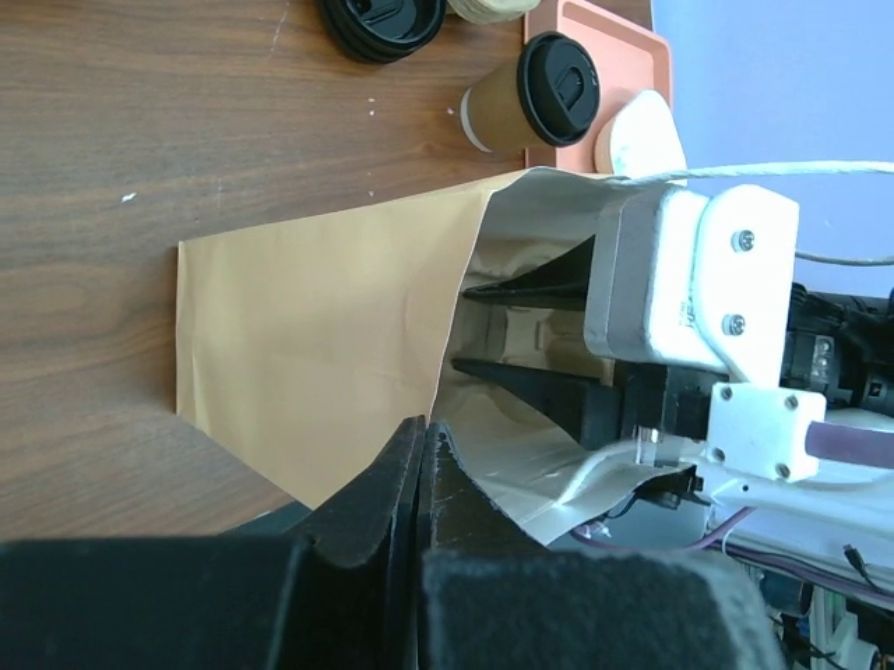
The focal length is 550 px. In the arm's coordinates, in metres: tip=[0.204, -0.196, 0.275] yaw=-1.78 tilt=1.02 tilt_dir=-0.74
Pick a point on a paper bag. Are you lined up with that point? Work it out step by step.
Paper bag: pixel (314, 320)
Spot straight below the gripper: (314, 403)
Gap right in the image ≈ 0.002 m
Gap up in the image ≈ 0.030 m
Image right, in the arm's axes = (cos(yaw), sin(yaw)) = (cos(-1.78), sin(-1.78)) = (-0.208, -0.978)
Image up, in the arm's axes = (-sin(yaw), cos(yaw)) = (0.978, -0.208)
Move = gap right × image right + gap up × image up = 0.002 × (-0.208, -0.978) + 0.030 × (0.978, -0.208) = (0.029, -0.008) m
New position = tip + move = (0.204, -0.196) + (0.029, -0.008) = (0.233, -0.204) m
Length of the move = √(0.029² + (-0.008)²) = 0.030 m
Lined up (within 0.02 m)? 0.030 ≥ 0.02, so no
